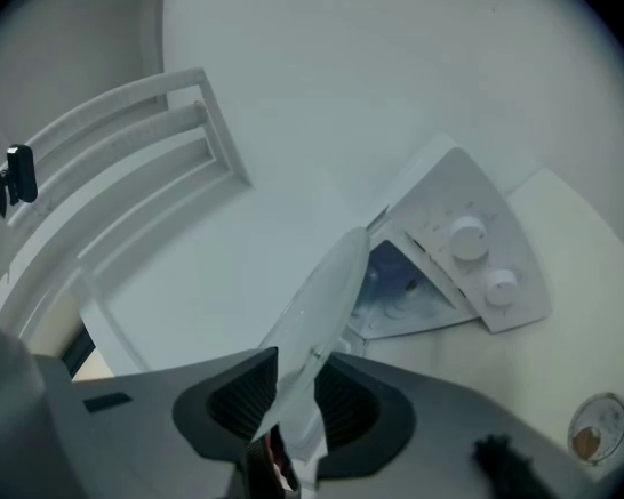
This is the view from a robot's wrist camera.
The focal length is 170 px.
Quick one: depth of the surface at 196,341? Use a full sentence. From the viewpoint of this photo, the surface at 196,341 is 474 millimetres away.
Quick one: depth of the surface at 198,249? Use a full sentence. From the viewpoint of this photo, the surface at 198,249 is 640 millimetres away.
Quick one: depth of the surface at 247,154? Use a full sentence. From the viewpoint of this photo, the surface at 247,154 is 756 millimetres away.
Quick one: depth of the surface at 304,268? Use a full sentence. From the viewpoint of this photo, the surface at 304,268 is 742 millimetres away.
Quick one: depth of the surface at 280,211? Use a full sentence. From the viewpoint of this photo, the surface at 280,211 is 861 millimetres away.
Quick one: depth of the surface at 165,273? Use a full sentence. From the viewpoint of this photo, the surface at 165,273 is 546 millimetres away.
